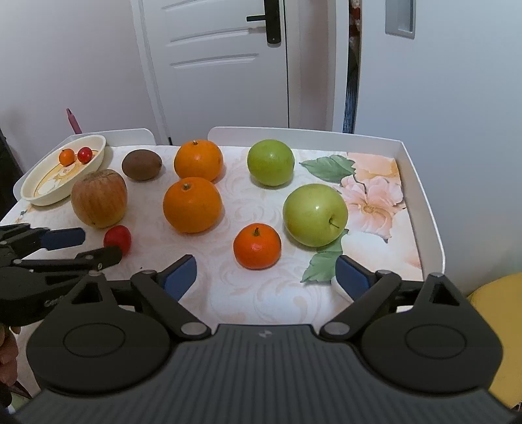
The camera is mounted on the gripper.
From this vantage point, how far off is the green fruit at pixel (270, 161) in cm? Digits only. 25.1
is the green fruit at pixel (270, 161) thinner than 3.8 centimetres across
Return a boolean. false
